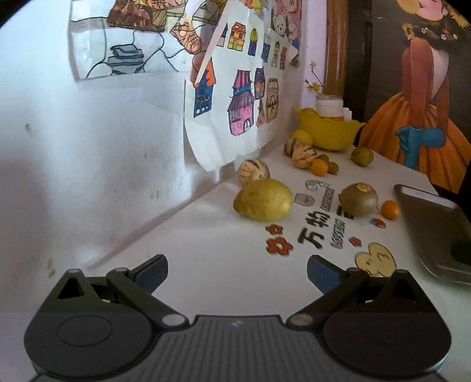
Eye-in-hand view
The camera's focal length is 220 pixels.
Would pulling the green fruit at <362, 157> toward the large yellow-green fruit at <265, 199> mean dragging it to the left in the image?
Yes.
If this photo were mirrored left-to-right, would the green fruit at <362, 157> appear on the left or right of the large yellow-green fruit at <265, 199>?
Left.
Sliding the camera sideways to get the yellow bowl at <334, 135> out of the shot quickest, which way should it move, right or left?
Left.
Would the large yellow-green fruit at <265, 199> need a longer hook than the lemon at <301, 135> to pull it in to the camera?
No.
Sorting objects by depth in ascending order, with depth measured from the camera, which comes first, the green fruit at <362, 157> or the large yellow-green fruit at <265, 199>?
The large yellow-green fruit.
